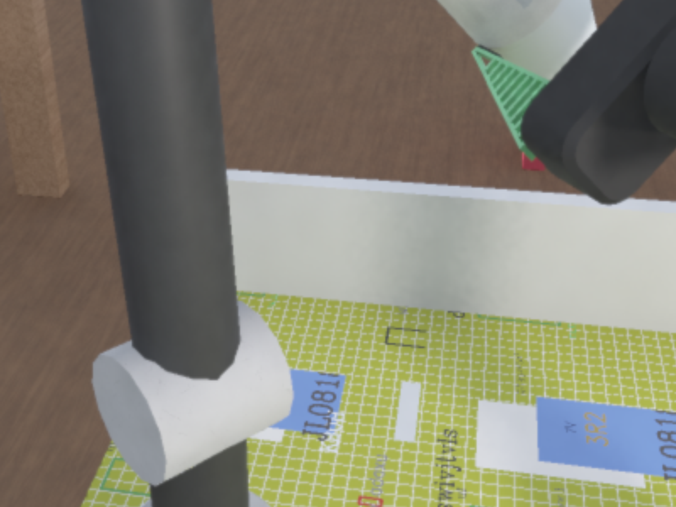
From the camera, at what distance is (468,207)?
924mm

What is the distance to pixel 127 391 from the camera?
0.58m

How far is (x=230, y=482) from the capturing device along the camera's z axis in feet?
2.09

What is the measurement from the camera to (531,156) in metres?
0.51

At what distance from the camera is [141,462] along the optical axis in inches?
23.84

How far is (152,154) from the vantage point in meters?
0.51

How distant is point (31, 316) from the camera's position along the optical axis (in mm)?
2483

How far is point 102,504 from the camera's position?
0.76 m
